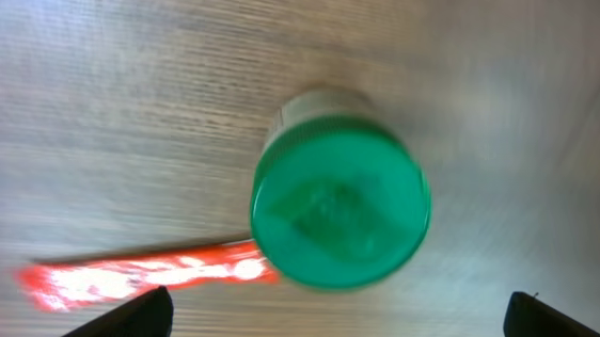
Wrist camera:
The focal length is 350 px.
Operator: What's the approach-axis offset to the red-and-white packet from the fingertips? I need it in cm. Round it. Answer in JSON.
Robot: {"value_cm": 10}
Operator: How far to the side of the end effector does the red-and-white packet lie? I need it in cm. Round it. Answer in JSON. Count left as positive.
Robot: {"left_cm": 17}
